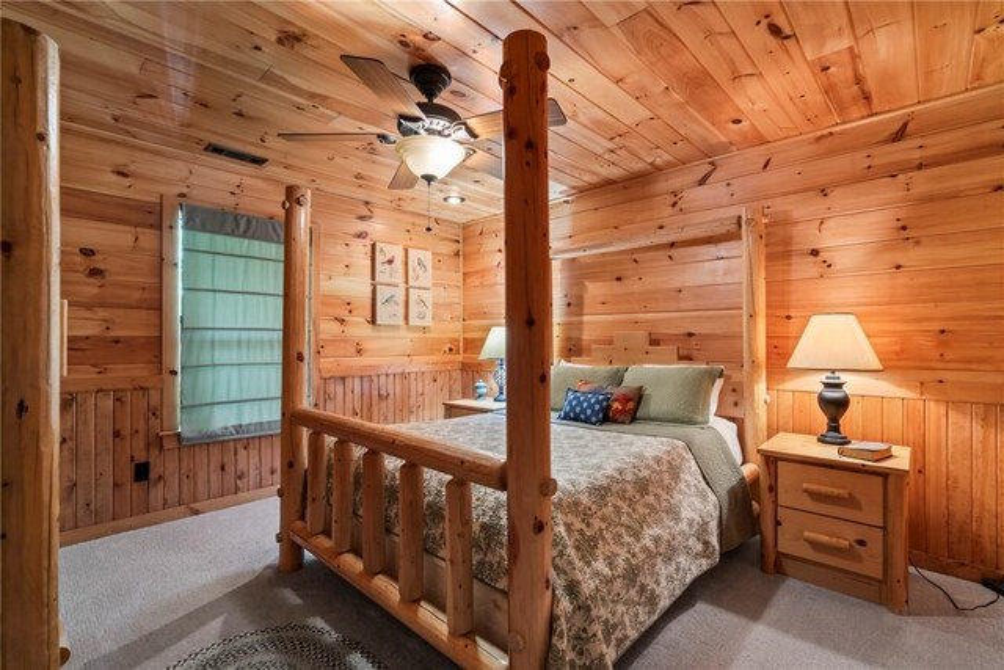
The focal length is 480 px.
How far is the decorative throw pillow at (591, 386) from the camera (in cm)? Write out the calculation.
Endpoints: (575, 385), (605, 385)
Real span: about 18.6 cm
Span in pixels = 605 - 575 = 30 px
Distance from the camera = focal length * real span / span in pixels = 480 * 18.6 / 30 = 297.6 cm
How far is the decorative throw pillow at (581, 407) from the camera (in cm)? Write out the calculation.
Endpoints: (561, 407), (609, 406)
Real span: about 28.4 cm
Span in pixels = sqrt((609 - 561)^2 + (407 - 406)^2) = 48 px
Distance from the camera = focal length * real span / span in pixels = 480 * 28.4 / 48 = 284.0 cm
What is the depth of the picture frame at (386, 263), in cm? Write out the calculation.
Endpoints: (387, 243), (387, 284)
Real span: about 37.5 cm
Span in pixels = 284 - 243 = 41 px
Distance from the camera = focal length * real span / span in pixels = 480 * 37.5 / 41 = 439.0 cm
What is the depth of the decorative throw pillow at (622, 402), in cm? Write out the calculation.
Endpoints: (624, 386), (624, 424)
Real span: about 22.4 cm
Span in pixels = 424 - 386 = 38 px
Distance from the camera = focal length * real span / span in pixels = 480 * 22.4 / 38 = 282.9 cm
